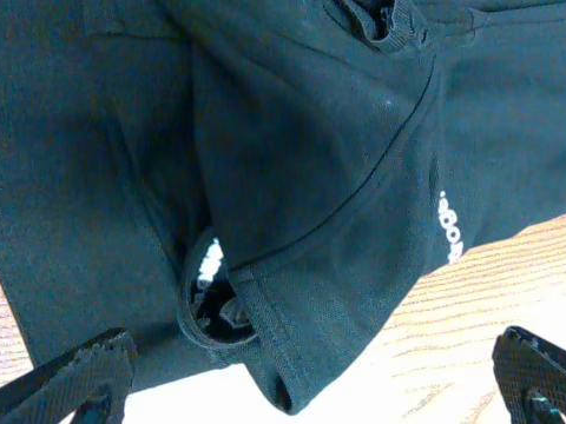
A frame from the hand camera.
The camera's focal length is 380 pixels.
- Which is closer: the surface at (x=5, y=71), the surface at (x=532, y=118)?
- The closer one is the surface at (x=5, y=71).
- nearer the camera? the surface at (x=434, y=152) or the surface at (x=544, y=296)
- That's the surface at (x=434, y=152).
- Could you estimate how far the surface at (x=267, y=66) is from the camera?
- Its depth is about 181 millimetres.
